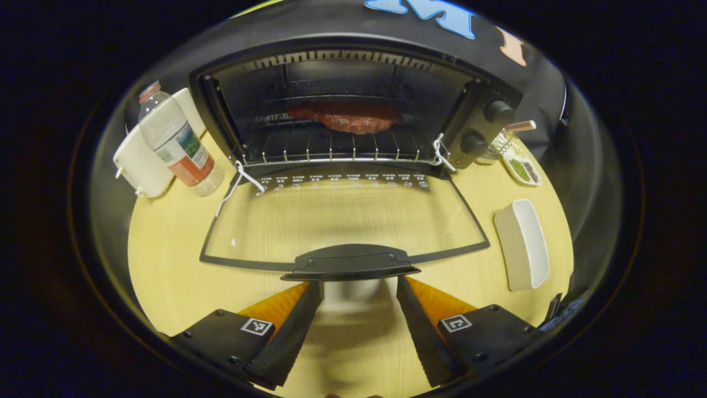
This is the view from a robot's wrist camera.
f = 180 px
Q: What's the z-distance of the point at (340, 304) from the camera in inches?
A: 5.9 in or so.
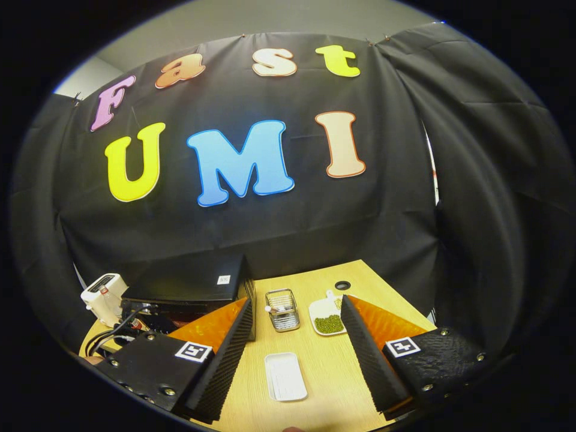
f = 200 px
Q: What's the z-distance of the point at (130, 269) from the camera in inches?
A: 22.4 in or so.
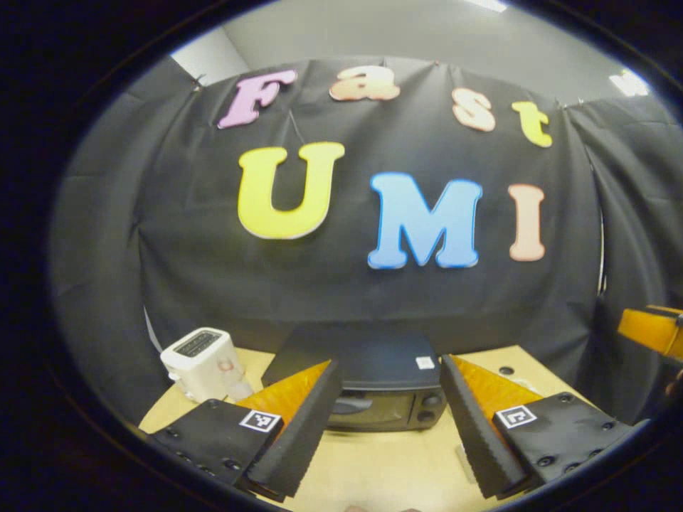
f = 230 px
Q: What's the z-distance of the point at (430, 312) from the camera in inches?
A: 27.3 in or so.
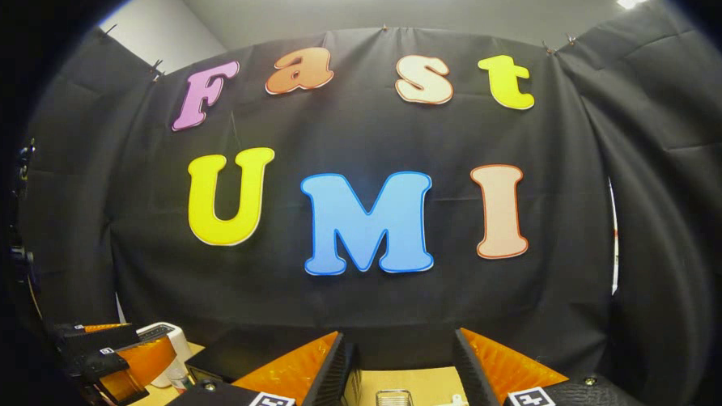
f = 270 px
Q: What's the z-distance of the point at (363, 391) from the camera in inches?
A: 19.2 in or so.
